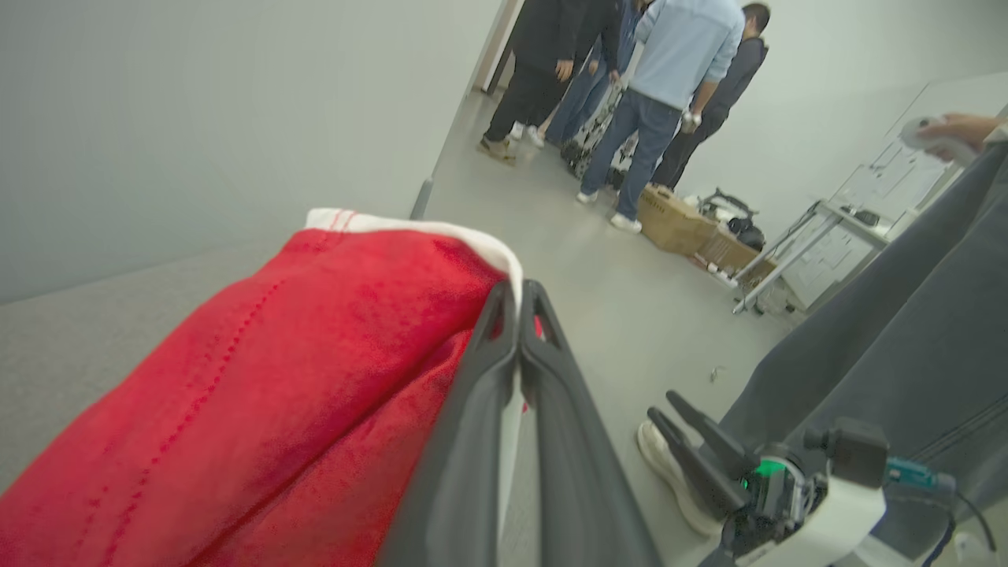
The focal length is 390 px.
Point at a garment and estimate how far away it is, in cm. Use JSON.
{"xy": [687, 28], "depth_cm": 215.1}
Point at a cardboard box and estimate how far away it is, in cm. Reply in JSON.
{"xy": [677, 229], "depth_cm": 265.4}
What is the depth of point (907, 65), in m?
2.888
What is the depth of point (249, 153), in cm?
66.3
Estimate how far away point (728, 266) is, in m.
2.925
